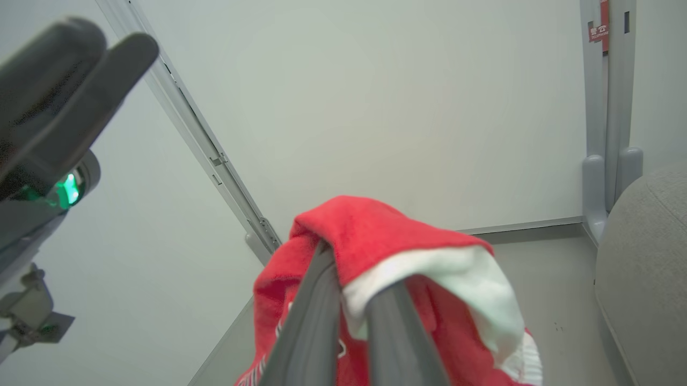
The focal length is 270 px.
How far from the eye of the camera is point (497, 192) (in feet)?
2.17

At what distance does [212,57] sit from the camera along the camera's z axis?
2.375ft

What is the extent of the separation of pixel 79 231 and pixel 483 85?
88.3 cm

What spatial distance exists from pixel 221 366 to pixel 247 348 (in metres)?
0.08

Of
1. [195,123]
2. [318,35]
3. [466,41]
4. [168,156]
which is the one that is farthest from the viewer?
[195,123]

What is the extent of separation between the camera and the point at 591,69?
1.581ft

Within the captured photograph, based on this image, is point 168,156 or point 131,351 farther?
point 168,156

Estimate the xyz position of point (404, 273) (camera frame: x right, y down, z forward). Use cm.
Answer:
(1.7, 2.3, 7.4)

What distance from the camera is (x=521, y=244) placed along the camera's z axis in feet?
2.35

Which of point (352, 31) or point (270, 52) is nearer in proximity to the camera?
point (352, 31)

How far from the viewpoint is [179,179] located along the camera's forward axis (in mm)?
707

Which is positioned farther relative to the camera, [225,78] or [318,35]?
[225,78]

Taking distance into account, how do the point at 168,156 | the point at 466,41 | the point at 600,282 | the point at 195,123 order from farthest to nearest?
the point at 195,123 → the point at 168,156 → the point at 466,41 → the point at 600,282

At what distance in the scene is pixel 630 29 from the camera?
43.3 centimetres

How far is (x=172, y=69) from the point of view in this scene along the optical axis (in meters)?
0.75

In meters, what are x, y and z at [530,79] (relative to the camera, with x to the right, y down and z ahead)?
(0.381, -0.231, 0.523)

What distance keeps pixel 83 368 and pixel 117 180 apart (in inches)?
14.96

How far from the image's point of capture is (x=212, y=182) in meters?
0.79

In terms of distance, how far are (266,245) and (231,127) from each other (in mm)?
421

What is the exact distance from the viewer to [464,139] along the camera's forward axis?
2.048 ft

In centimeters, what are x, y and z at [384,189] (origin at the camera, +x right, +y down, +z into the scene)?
(12.1, -0.9, 76.4)

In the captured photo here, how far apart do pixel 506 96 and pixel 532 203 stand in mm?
280

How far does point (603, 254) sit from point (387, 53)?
1.783 feet
